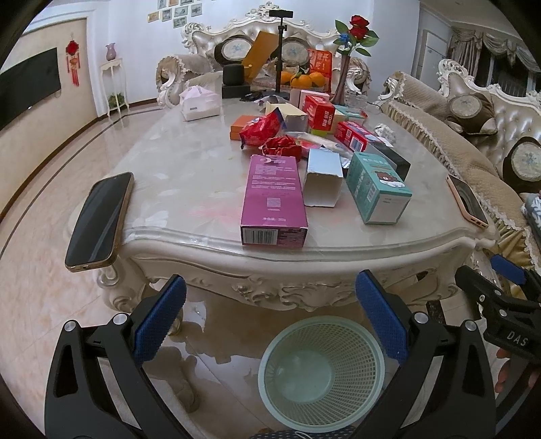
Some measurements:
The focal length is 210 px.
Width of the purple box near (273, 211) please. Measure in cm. 5.5
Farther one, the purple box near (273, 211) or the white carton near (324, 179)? white carton
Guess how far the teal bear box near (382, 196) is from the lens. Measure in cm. 18.9
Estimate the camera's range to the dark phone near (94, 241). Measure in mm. 166
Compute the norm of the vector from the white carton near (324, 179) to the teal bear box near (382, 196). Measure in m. 0.064
